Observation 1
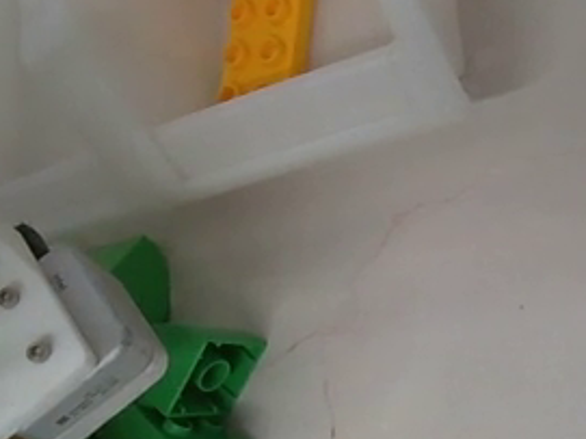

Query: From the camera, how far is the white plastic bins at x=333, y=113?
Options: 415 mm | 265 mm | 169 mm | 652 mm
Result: 265 mm
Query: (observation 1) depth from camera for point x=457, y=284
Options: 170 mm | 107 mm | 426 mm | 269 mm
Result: 269 mm
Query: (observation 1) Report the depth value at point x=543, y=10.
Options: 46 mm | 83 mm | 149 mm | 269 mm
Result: 269 mm
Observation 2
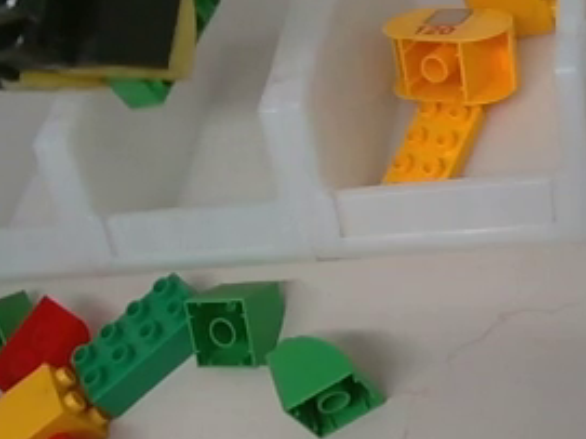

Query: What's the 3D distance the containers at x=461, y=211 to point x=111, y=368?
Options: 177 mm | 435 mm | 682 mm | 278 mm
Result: 177 mm
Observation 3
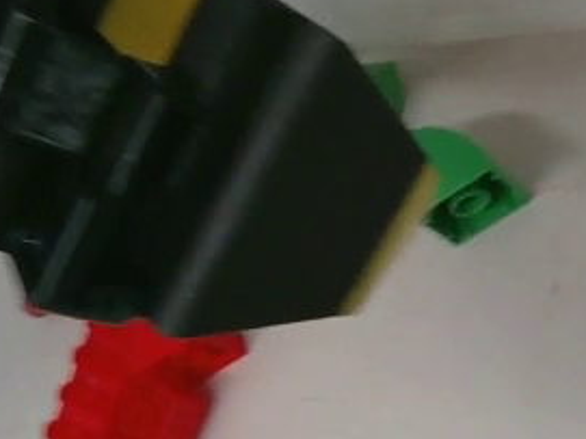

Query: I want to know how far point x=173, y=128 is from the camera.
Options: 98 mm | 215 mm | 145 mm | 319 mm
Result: 145 mm
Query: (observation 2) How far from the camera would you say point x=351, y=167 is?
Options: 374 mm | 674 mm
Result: 374 mm
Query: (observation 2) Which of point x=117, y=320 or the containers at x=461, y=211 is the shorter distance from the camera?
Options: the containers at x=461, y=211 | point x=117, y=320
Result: the containers at x=461, y=211
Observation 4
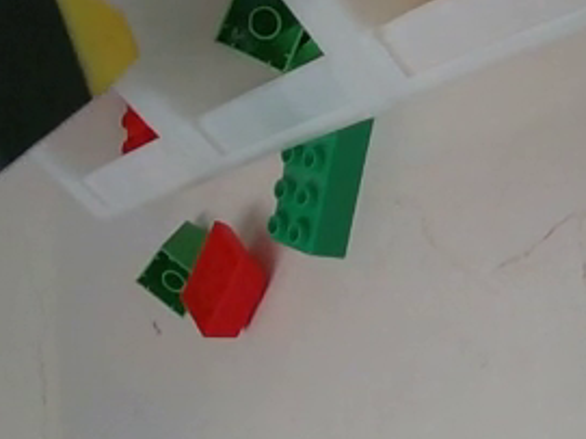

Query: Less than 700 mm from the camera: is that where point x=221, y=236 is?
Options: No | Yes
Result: Yes
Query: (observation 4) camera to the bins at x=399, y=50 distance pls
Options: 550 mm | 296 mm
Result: 296 mm
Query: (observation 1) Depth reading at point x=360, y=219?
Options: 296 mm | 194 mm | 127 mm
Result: 296 mm
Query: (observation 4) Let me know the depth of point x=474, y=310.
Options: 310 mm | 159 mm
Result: 310 mm
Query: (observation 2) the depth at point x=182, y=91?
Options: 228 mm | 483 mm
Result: 483 mm
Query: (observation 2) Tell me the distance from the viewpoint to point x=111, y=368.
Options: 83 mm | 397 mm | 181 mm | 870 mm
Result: 397 mm
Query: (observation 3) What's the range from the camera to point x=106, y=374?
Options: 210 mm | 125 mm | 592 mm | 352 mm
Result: 352 mm
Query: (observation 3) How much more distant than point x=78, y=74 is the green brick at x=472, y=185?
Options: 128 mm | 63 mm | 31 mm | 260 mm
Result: 128 mm
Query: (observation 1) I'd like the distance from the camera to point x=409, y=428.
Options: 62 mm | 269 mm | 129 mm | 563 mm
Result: 269 mm
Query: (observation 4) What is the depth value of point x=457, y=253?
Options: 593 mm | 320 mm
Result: 320 mm
